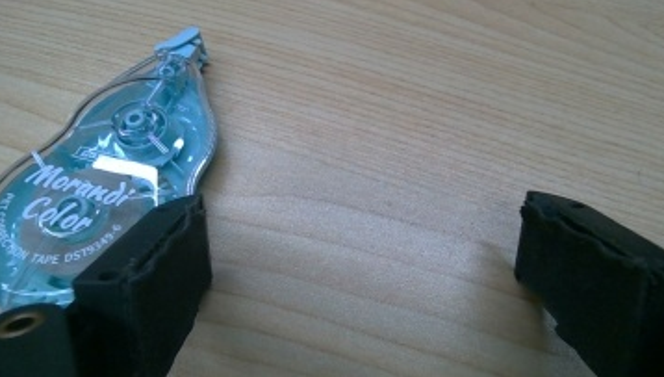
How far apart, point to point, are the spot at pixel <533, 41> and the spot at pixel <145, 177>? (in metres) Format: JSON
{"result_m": 0.136}
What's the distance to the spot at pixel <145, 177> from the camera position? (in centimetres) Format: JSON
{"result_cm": 10.3}
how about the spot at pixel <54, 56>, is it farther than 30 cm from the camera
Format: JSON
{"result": false}
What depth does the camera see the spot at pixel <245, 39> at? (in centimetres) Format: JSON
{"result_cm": 14.3}
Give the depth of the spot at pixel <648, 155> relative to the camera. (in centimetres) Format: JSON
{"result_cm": 12.1}
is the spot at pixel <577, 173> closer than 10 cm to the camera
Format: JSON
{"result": false}
